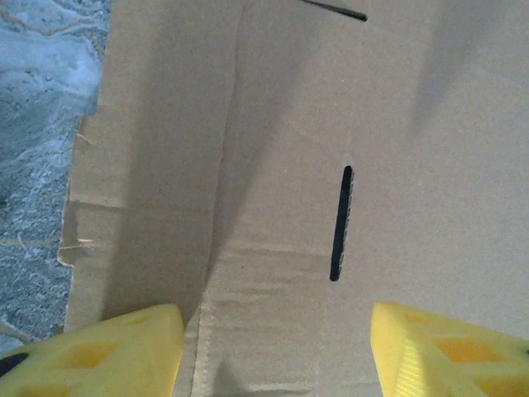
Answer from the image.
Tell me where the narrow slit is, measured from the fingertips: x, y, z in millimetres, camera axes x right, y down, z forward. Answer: (24, -26, 23)
